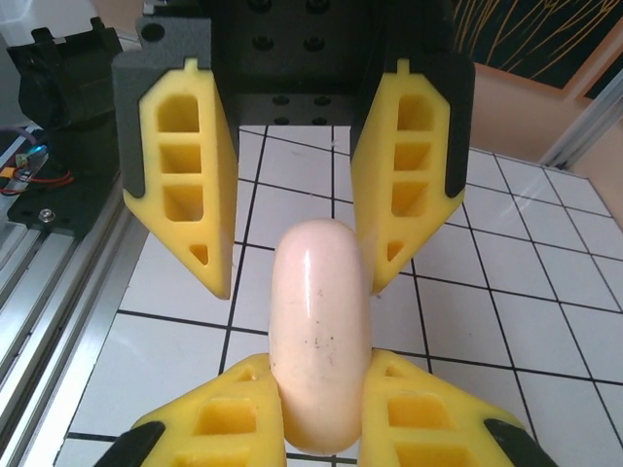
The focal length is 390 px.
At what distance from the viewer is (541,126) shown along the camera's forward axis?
72.9 centimetres

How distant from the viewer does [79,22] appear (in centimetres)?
30.7

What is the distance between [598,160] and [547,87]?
0.17 m

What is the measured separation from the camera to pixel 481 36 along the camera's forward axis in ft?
2.01

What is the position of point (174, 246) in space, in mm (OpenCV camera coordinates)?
(-37, 2, 104)

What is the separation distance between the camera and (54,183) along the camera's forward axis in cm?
38.3

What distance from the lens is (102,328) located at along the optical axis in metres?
0.33

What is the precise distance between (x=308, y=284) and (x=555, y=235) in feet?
2.03

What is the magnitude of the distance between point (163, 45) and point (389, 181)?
0.07m

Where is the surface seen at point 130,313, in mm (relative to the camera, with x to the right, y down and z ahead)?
(-159, 67, 337)

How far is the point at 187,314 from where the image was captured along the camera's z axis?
350mm

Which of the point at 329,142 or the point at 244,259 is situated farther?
the point at 329,142

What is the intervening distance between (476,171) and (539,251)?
16.5 centimetres

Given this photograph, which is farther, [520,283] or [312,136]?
[312,136]

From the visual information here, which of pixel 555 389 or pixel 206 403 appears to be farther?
pixel 555 389

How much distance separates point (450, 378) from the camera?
378 mm

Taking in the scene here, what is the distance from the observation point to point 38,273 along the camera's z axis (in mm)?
339

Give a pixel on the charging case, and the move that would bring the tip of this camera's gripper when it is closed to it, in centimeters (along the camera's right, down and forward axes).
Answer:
(321, 302), offset (0.0, -2.1, -1.4)
